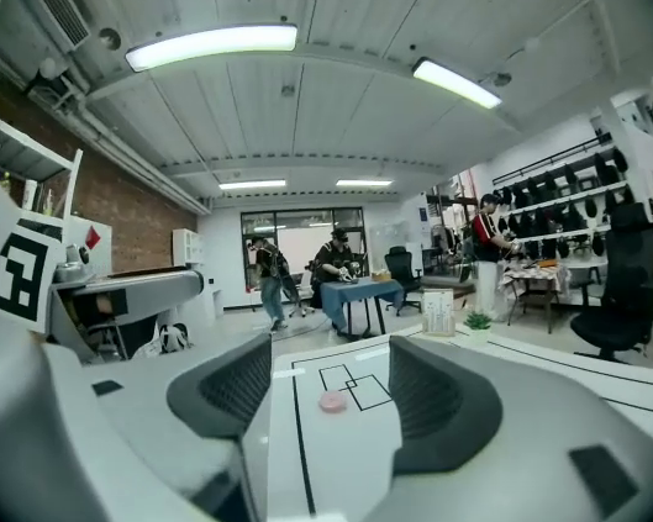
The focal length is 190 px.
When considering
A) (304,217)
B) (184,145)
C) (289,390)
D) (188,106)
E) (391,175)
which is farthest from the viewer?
(304,217)

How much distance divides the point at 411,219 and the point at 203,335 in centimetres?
579.6

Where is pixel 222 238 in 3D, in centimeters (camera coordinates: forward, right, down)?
(437.7, -265.0, -53.4)

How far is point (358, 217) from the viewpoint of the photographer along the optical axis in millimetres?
5267

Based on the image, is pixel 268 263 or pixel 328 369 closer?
pixel 328 369

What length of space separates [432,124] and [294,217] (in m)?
3.854

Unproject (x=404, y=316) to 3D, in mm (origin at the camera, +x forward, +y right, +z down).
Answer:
(2947, 1289, 940)

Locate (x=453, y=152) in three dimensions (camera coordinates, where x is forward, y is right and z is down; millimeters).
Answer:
(2959, 2589, -2148)

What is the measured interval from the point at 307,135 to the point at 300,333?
2999 mm

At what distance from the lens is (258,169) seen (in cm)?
290.3

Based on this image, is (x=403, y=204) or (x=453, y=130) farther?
(x=403, y=204)

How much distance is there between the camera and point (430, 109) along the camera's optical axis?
1849mm

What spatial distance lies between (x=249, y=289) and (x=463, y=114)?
18.125ft

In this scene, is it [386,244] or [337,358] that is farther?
[386,244]

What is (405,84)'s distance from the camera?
1.471 m

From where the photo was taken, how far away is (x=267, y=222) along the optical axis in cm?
477.8

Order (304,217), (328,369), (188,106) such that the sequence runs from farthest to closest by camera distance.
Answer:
1. (304,217)
2. (188,106)
3. (328,369)

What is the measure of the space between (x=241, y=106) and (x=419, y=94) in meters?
2.140

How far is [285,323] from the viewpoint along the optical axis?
3.284 m

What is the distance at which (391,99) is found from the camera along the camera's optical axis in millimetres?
1720

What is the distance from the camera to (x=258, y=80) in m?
1.327

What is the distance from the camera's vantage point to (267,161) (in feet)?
9.244

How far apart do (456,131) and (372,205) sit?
3.040 meters
